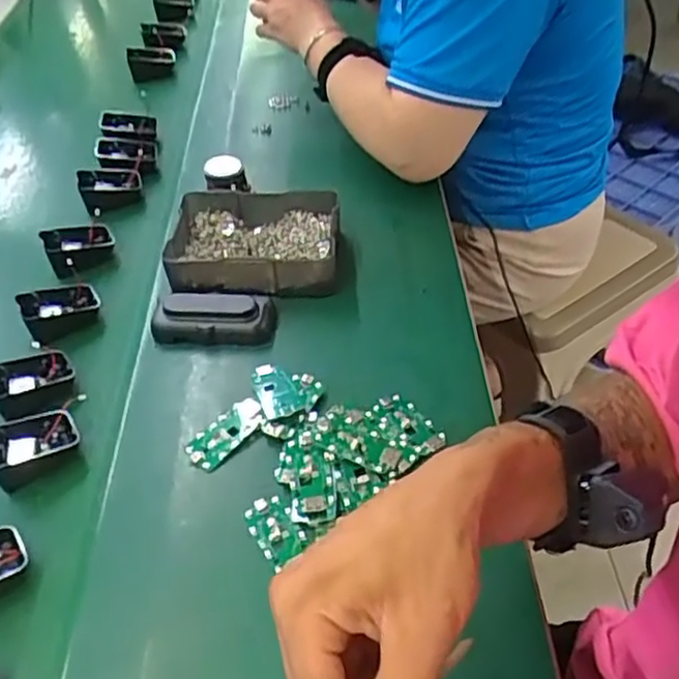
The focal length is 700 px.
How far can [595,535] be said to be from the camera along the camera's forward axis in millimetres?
336

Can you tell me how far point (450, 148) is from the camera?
2.442 feet

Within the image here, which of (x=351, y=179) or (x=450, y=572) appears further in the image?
(x=351, y=179)

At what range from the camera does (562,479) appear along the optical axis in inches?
14.33

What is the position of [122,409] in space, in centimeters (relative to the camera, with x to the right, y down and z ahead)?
(-18.2, 5.9, 59.0)

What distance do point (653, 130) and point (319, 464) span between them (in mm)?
1250

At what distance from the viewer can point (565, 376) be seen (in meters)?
1.012

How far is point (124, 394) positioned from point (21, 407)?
0.269ft

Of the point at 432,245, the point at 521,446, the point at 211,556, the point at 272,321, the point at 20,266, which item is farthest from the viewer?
the point at 20,266

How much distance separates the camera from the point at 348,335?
24.58 inches

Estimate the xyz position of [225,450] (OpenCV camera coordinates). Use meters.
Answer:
(-0.087, 0.085, 0.538)

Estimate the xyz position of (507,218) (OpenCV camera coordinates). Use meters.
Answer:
(0.207, -0.149, 0.866)

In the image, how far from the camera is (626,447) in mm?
392

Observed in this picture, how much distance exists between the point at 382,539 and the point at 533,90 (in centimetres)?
63.9

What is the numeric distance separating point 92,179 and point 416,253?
386mm

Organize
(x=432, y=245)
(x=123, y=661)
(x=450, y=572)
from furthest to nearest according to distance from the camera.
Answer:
1. (x=432, y=245)
2. (x=123, y=661)
3. (x=450, y=572)

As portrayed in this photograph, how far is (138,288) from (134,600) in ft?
1.159

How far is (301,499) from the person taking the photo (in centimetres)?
49.3

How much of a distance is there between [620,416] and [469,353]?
0.635 ft

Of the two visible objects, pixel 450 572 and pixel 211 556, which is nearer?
pixel 450 572

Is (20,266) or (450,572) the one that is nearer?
(450,572)

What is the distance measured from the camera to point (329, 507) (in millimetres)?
490

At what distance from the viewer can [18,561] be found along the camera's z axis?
474mm
